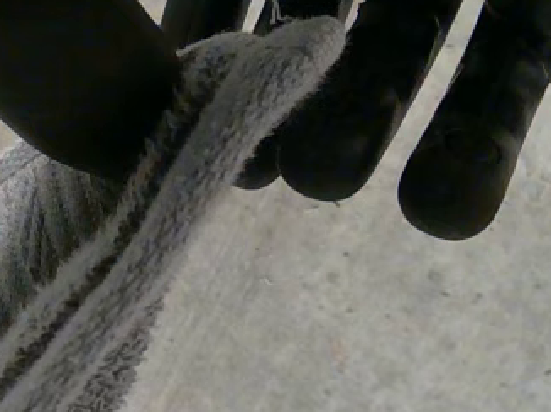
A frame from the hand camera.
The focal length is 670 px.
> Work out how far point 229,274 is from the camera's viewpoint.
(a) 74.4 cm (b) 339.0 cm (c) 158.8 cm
(a) 74.4 cm
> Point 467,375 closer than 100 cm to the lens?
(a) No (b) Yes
(b) Yes
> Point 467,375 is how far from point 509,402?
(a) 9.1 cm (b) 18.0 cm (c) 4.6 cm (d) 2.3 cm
(c) 4.6 cm
